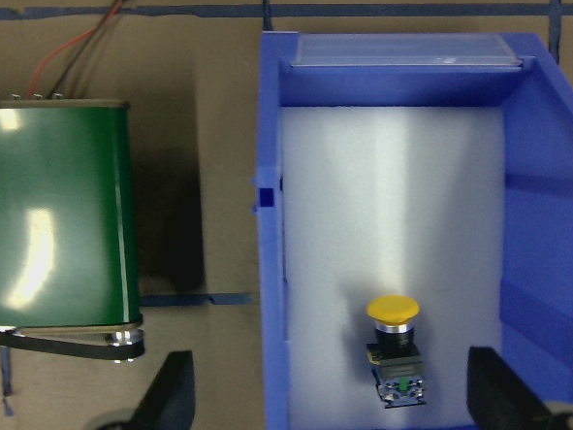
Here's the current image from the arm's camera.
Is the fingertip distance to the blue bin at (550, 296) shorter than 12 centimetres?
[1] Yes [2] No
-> 2
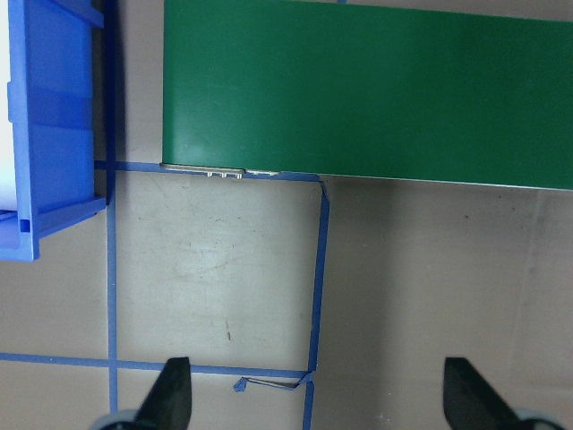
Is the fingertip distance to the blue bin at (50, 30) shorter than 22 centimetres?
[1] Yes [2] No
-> 2
